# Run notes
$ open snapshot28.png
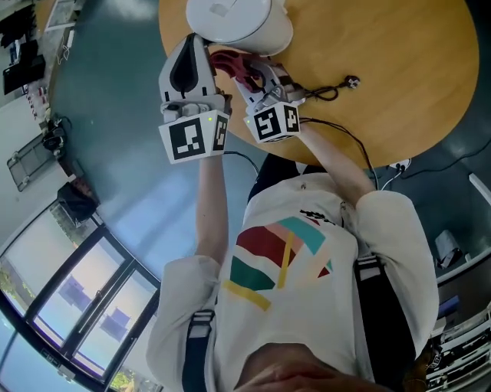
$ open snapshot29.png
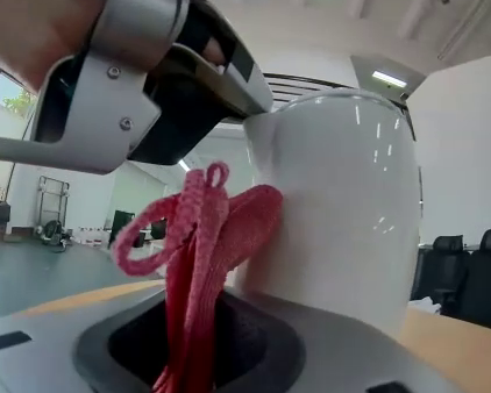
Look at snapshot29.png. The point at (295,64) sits 3.18 meters from the camera.
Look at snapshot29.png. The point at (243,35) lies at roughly 3.23 meters from the camera.
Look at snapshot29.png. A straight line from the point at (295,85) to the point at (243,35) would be 1.81 meters long.
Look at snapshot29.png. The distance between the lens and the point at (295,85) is 3.01 meters.
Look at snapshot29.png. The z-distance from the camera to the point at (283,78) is 2.99 meters.
